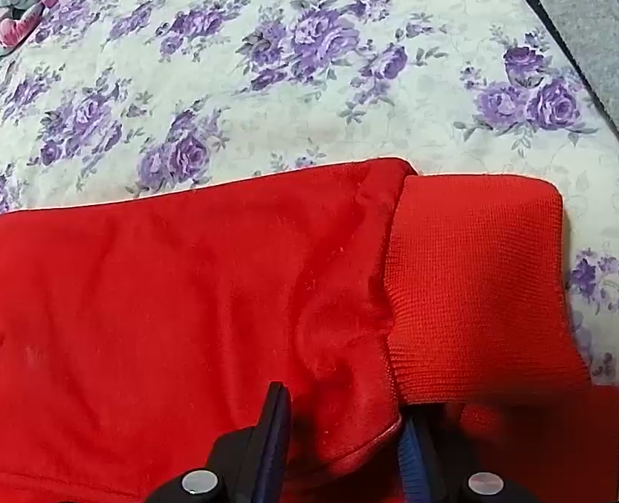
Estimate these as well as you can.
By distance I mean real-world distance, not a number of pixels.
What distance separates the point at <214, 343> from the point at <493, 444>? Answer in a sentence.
The estimated distance from the point at <493, 444> to the point at <214, 343> is 101 mm.
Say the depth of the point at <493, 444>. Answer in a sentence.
Looking through the camera, the point at <493, 444> is about 115 mm away.
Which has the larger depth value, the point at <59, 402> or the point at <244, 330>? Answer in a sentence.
Looking at the point at <59, 402> and the point at <244, 330>, the one further back is the point at <59, 402>.
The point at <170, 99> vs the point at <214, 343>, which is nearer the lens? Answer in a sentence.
Of the point at <170, 99> and the point at <214, 343>, the one in front from the camera's view is the point at <214, 343>.
